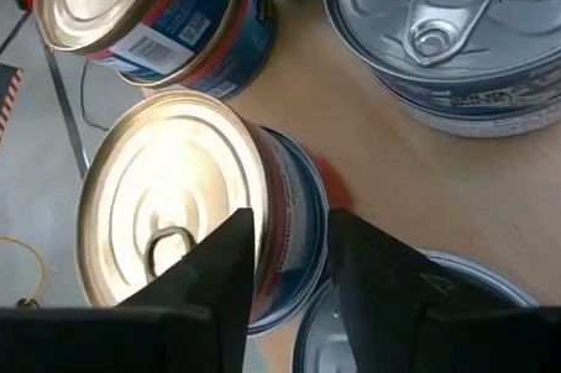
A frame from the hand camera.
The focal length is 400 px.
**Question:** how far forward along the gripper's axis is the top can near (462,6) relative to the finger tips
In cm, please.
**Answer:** 1.9 cm

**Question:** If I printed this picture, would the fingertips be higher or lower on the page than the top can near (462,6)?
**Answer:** lower

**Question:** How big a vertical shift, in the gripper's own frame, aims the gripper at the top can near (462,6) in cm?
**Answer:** up by 5.6 cm

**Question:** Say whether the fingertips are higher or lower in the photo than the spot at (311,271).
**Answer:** higher

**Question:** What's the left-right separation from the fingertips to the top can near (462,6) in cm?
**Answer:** right by 4.6 cm

